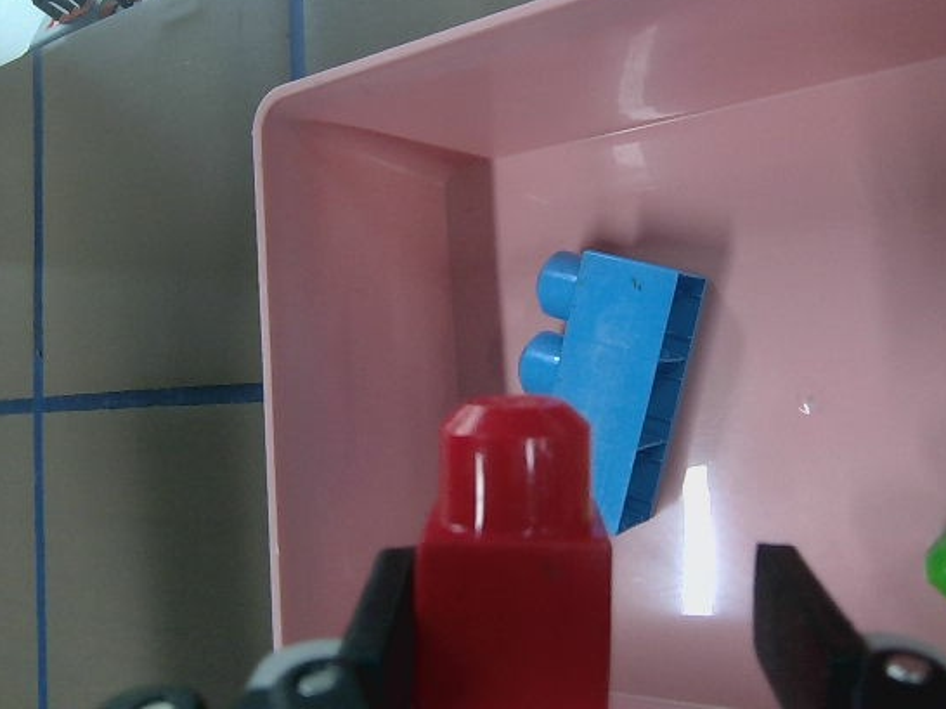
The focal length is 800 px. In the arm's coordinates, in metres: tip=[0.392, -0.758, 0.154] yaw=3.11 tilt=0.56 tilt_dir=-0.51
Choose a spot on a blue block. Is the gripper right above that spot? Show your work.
Blue block: pixel (619, 357)
Where the gripper would land: (584, 585)
Offset right in the picture ~ -0.038 m (measured parallel to the ground, though from here the point appears right of the landing spot)
Offset up in the picture ~ 0.052 m
Picture right, in the arm's axes = (cos(yaw), sin(yaw)) = (cos(3.11), sin(3.11)) = (-1.000, 0.032)
Picture up, in the arm's axes = (-sin(yaw), cos(yaw)) = (-0.032, -1.000)
Move = offset right * picture right + offset up * picture up = -0.038 * (-1.000, 0.032) + 0.052 * (-0.032, -1.000) = (0.036, -0.053) m
Target = tip + move = (0.392, -0.758) + (0.036, -0.053) = (0.428, -0.811) m
Length of the move = sqrt(0.036**2 + (-0.053)**2) = 0.064 m
Lined up (within 0.02 m)? 0.064 >= 0.02, so no
